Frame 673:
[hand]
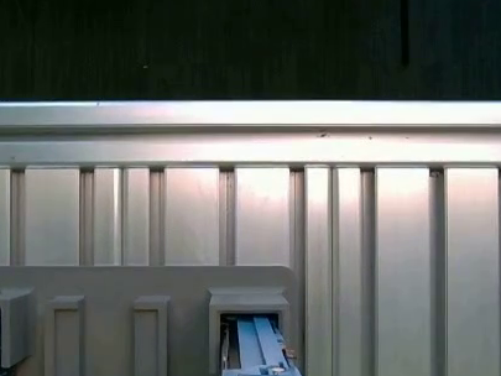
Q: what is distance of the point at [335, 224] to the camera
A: 10.9 inches
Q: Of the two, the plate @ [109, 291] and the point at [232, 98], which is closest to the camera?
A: the plate @ [109, 291]
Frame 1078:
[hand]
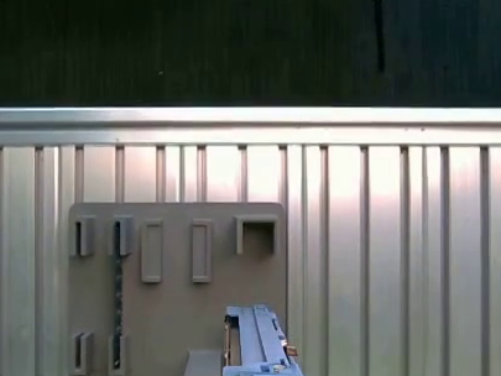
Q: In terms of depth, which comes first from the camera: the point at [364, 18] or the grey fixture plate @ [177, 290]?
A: the grey fixture plate @ [177, 290]
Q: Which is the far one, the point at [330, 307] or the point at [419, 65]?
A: the point at [419, 65]
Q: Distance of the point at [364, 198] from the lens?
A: 19.0 inches
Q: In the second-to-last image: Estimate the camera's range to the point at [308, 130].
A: 11.0 inches
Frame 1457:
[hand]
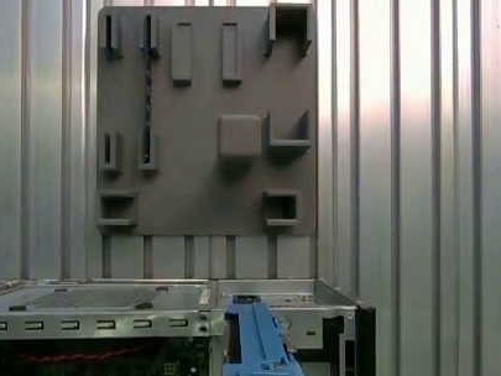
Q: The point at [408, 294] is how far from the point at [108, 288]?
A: 11.1 inches
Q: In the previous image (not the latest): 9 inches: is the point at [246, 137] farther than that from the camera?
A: yes
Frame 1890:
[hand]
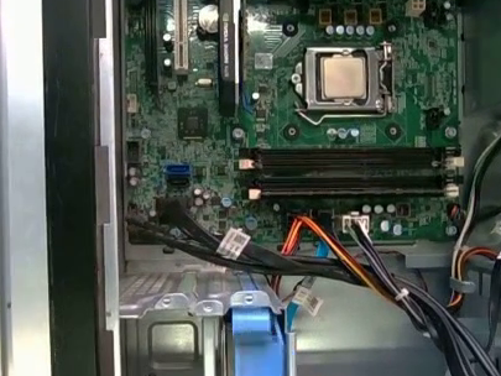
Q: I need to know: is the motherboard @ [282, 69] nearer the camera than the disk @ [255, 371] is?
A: no
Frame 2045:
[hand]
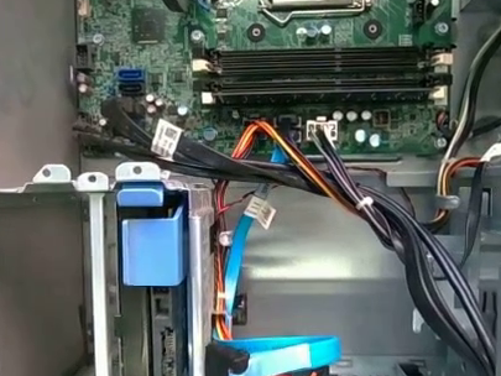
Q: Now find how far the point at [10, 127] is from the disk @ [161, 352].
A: 5.3 inches
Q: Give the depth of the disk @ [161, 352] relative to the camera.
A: 7.6 inches
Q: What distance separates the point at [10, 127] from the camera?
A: 9.5 inches
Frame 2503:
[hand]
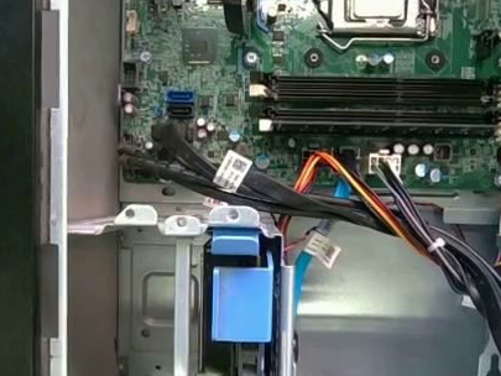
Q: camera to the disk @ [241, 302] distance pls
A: 6.6 inches
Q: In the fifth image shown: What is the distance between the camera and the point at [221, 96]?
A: 11.7 inches
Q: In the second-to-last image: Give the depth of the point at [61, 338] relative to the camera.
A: 11.4 inches
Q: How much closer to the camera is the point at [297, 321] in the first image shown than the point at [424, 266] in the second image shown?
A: 8.3 inches
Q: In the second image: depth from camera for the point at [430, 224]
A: 19.0 inches
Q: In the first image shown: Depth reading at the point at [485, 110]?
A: 11.1 inches
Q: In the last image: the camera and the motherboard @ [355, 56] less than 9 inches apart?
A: no
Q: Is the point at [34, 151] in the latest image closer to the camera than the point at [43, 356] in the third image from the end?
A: yes
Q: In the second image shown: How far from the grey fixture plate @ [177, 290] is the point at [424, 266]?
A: 9.5 inches
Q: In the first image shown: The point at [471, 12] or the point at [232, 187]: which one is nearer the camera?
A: the point at [232, 187]
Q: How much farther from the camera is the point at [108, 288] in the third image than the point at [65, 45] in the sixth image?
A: 8.8 inches
